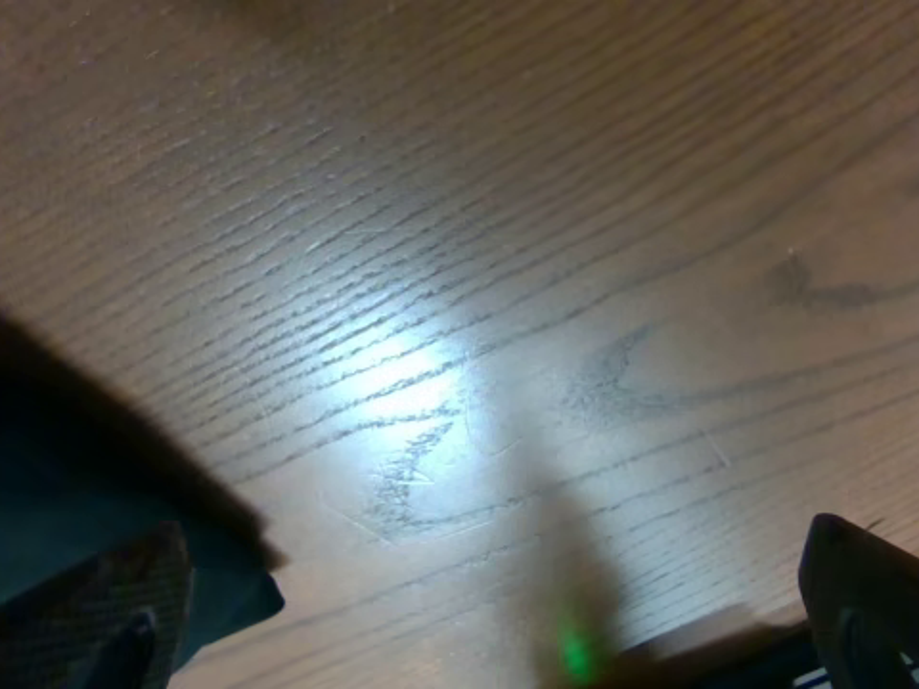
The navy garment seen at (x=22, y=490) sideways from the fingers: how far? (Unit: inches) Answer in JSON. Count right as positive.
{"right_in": -5.9}
